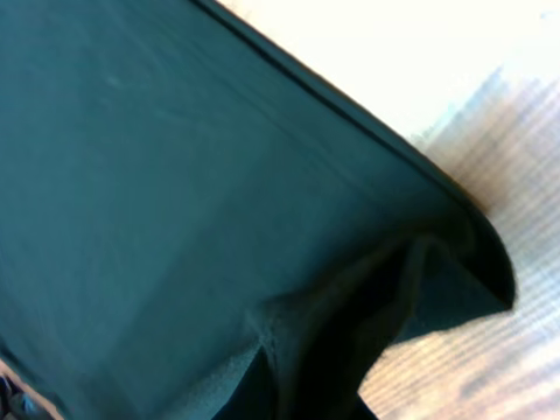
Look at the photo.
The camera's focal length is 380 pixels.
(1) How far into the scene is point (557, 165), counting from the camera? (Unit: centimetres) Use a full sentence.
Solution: In this image, the depth of point (557, 165) is roughly 9.5cm.
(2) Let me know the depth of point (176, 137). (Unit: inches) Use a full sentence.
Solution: In camera coordinates, point (176, 137) has a depth of 6.5in.
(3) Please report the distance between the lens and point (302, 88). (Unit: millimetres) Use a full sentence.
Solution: Point (302, 88) has a depth from the camera of 124mm.
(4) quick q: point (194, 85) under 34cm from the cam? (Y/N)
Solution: Y
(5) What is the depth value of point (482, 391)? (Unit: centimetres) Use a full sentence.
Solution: Point (482, 391) lies at roughly 14.1cm from the camera.
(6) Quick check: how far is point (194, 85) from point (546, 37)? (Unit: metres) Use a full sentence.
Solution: The direct distance between point (194, 85) and point (546, 37) works out to 0.114m.
